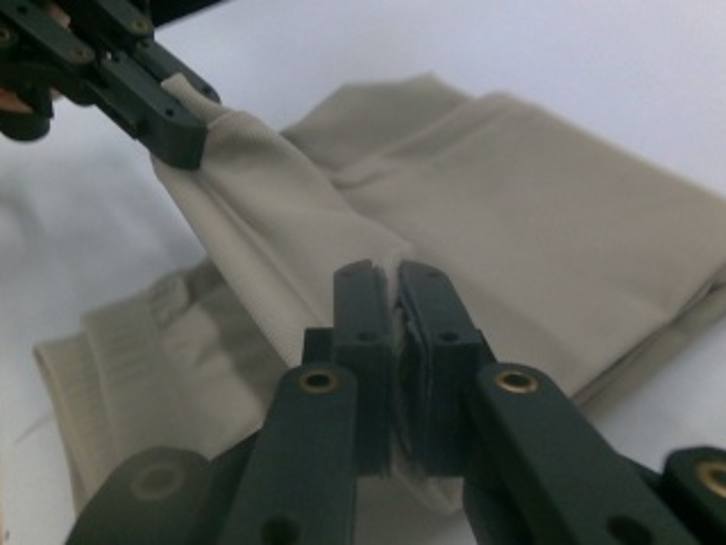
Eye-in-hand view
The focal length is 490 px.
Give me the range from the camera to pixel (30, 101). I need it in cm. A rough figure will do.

19

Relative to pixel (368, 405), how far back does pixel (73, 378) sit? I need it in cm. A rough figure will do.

12

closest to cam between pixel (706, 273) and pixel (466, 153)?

pixel (706, 273)

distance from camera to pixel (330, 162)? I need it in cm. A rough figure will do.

25

